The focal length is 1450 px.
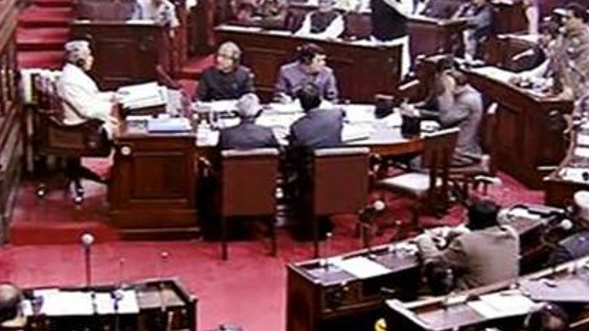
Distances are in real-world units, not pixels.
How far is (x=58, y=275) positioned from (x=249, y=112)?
6.18ft

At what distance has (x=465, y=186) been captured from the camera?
1187cm

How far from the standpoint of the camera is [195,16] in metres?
16.3

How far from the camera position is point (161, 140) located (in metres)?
10.8

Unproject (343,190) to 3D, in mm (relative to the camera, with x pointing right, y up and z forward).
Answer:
(368, -184, 10773)

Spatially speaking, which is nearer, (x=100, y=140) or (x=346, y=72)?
(x=100, y=140)

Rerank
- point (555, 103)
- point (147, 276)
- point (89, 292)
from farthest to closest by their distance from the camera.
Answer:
1. point (555, 103)
2. point (147, 276)
3. point (89, 292)

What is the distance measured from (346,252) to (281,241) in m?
0.53

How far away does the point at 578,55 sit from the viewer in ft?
40.4

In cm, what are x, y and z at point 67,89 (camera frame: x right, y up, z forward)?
(-173, 58, 1103)

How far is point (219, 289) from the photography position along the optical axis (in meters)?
10.1

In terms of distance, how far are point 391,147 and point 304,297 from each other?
325 cm

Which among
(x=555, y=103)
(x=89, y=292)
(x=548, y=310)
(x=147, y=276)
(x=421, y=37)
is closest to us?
(x=548, y=310)

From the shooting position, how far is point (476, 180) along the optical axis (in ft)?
39.1

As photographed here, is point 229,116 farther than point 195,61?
No

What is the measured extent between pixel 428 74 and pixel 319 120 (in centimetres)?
255

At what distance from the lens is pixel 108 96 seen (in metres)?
11.6

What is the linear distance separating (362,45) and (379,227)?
3130 mm

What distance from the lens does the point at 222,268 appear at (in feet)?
34.5

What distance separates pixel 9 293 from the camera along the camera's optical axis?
23.6 feet

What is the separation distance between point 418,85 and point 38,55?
4.18m

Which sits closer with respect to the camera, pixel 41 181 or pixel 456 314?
pixel 456 314

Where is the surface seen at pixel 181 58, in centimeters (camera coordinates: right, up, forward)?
(-122, 115, 1564)
